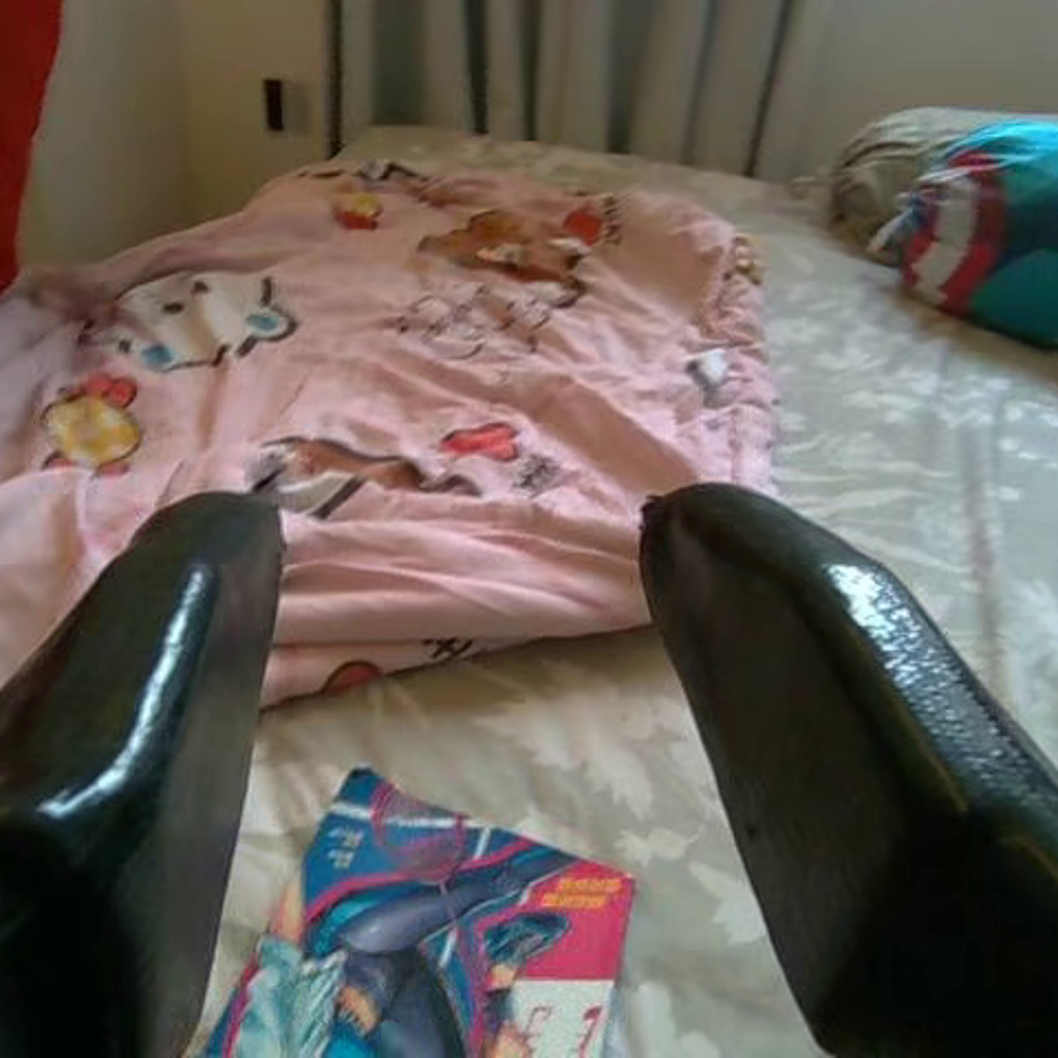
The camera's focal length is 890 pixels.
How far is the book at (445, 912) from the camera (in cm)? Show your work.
Physical size ≈ 15.4 cm
Endpoints: (278, 912), (629, 912)
Size in the image = 629 − 278 = 351 px
Distance from the camera = focal length × physical size / size in the image = 890 × 15.4 / 351 = 39.0 cm
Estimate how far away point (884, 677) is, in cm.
6.2
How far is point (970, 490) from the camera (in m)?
0.70
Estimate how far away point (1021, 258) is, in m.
0.89
